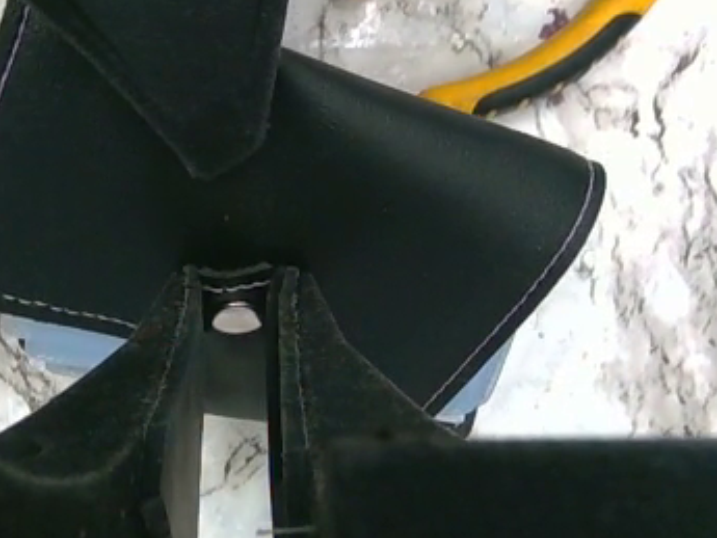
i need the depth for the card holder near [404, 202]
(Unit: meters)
0.141 m
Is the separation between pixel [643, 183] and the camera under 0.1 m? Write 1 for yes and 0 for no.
0
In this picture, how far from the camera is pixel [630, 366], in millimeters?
220 mm
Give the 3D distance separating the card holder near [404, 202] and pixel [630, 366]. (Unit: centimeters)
10.6 cm
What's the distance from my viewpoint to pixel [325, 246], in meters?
0.142 m
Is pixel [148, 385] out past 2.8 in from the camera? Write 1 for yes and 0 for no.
1
